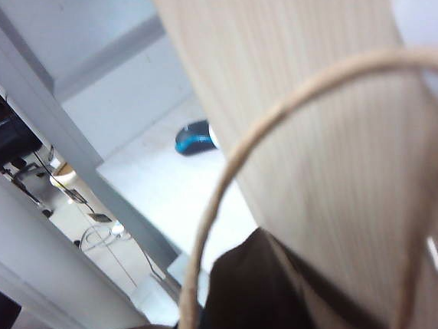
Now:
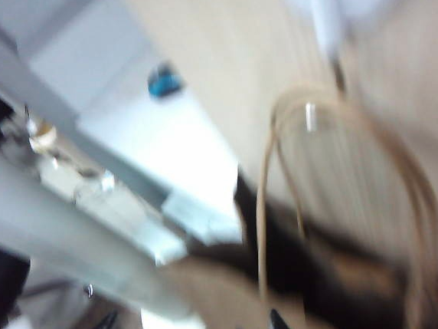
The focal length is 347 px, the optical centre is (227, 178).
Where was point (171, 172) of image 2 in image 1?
[184, 236]
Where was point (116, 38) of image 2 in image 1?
[152, 93]
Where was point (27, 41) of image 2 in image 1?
[64, 83]
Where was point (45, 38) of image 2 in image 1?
[83, 83]
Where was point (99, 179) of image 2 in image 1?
[110, 226]
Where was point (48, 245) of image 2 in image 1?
[39, 292]
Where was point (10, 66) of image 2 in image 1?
[43, 104]
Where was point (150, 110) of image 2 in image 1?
[173, 165]
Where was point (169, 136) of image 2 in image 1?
[188, 196]
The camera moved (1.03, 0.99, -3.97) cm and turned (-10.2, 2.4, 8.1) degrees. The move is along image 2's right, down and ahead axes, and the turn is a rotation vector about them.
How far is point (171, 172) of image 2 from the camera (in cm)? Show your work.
Same point in image 1: (184, 236)
Lens distortion: small
Without the rotation = (184, 236) rotated by (10.2, -2.4, -8.1) degrees = (174, 180)
Disparity in y = 180 - 172 = 8 px, too small to triangulate
Depth ≈ 46.8 cm
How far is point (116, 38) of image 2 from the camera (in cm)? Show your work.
Same point in image 1: (152, 93)
Lens distortion: small
Without the rotation = (152, 93) rotated by (10.2, -2.4, -8.1) degrees = (115, 36)
Disparity in y = 36 - 38 = -2 px, too small to triangulate
Depth ≈ 64.5 cm
